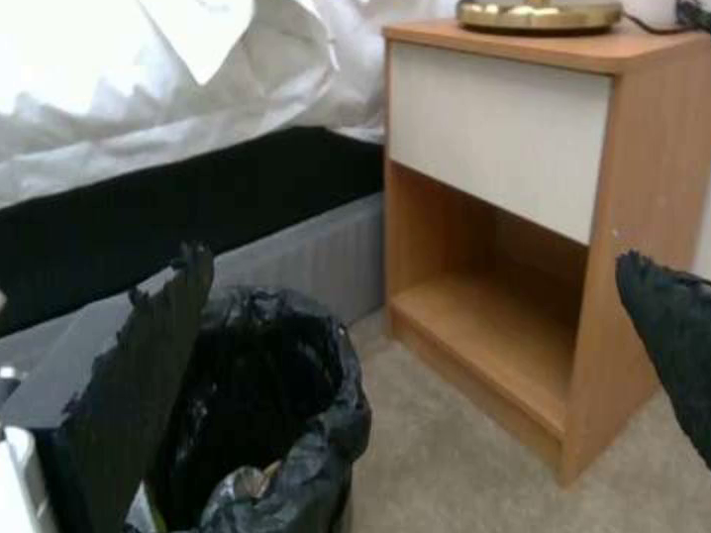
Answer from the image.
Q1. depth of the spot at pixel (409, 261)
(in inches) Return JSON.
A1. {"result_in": 36}

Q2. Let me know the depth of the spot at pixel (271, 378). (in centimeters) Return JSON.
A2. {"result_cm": 56}

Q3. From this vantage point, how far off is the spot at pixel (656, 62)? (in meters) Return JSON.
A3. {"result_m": 0.53}

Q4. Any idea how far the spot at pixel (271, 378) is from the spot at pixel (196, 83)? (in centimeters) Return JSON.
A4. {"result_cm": 30}

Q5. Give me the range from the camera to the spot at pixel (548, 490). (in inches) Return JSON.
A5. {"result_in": 26}

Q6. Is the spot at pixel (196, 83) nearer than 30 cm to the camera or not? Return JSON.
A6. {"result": false}

